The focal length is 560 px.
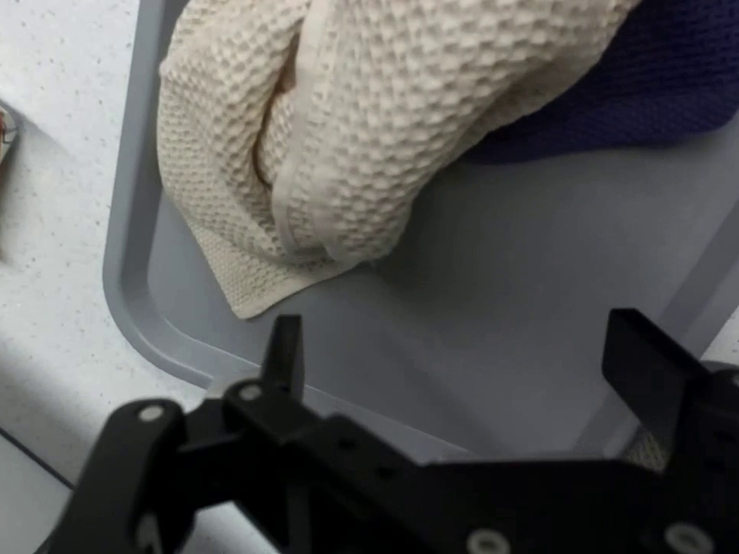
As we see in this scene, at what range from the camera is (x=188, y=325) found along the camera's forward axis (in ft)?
1.11

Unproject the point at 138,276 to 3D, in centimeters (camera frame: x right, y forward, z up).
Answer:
(-13.6, 32.5, 0.0)

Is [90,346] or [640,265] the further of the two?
[90,346]

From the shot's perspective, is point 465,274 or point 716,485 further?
point 465,274

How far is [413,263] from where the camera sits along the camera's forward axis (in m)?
0.30

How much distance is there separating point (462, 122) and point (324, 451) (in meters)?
0.09

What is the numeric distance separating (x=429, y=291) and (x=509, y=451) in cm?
11.2

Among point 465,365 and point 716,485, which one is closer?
point 716,485

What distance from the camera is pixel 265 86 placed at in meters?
0.18

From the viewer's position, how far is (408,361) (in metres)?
0.32

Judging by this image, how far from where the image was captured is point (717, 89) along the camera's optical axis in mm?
223

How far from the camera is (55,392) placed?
0.38 m

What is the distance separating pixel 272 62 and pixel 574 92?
0.453 ft

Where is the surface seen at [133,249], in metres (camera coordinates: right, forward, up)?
(-0.134, 0.314, 0.016)

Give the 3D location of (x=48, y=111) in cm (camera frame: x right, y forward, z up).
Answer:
(-17.7, 30.3, 9.2)

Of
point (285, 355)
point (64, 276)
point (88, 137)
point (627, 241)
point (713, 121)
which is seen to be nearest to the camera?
point (285, 355)

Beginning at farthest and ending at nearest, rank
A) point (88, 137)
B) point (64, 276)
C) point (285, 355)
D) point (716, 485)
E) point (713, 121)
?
point (64, 276) → point (88, 137) → point (713, 121) → point (285, 355) → point (716, 485)

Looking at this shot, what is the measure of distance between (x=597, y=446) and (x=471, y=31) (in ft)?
0.84

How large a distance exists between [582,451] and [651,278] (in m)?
0.11

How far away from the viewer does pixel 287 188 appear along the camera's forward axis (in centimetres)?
18.1

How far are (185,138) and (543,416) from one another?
24.1 centimetres

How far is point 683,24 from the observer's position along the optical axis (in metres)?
0.21

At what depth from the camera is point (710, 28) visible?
21.3 centimetres
